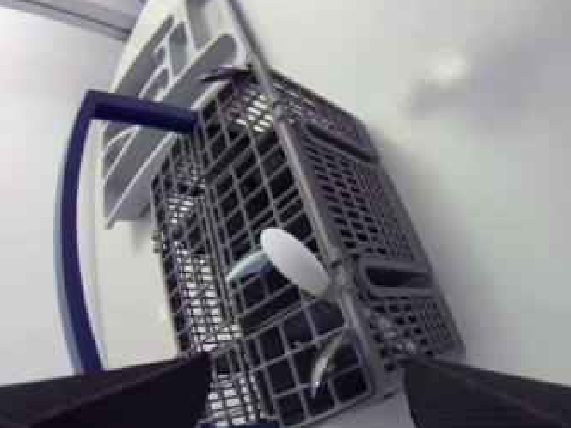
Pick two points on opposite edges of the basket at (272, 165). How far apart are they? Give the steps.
True size ≈ 17.5 cm
Opposite edges: (168, 291), (397, 196)
Apparent size = √((397 - 168)² + (291 - 196)²) = 248 px
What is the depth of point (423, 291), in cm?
23.3
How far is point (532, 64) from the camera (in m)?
0.22
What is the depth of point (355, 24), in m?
0.32
